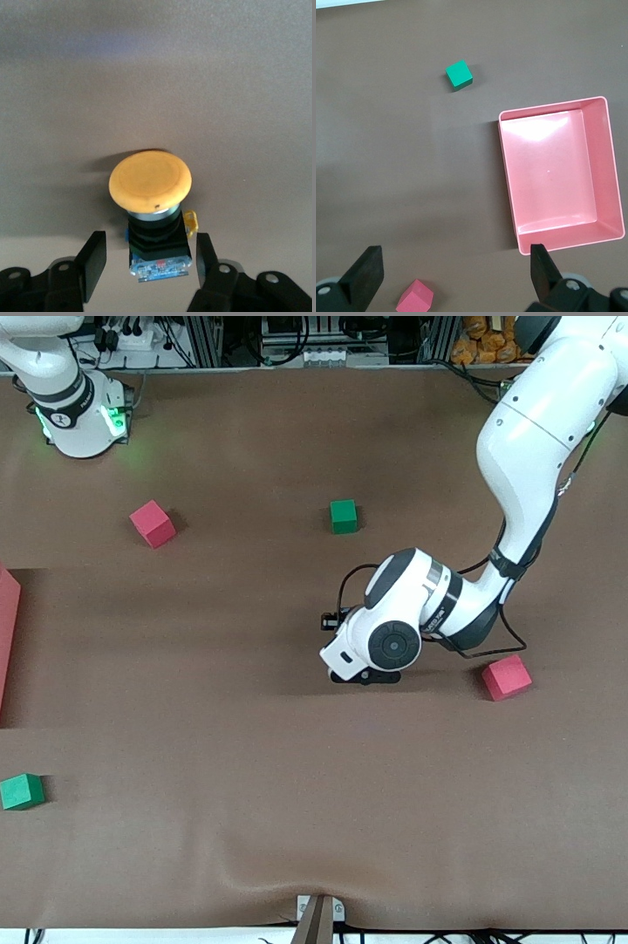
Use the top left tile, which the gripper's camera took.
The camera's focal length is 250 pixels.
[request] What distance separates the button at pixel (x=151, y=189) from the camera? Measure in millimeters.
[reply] 109 mm
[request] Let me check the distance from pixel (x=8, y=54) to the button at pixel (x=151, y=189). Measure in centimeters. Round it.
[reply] 8 cm
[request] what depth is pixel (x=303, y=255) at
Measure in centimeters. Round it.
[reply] 20 cm
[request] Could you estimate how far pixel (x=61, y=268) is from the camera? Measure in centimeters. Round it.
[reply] 11 cm
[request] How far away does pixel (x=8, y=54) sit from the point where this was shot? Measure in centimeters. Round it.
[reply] 10 cm
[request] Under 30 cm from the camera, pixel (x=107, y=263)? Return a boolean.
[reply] true
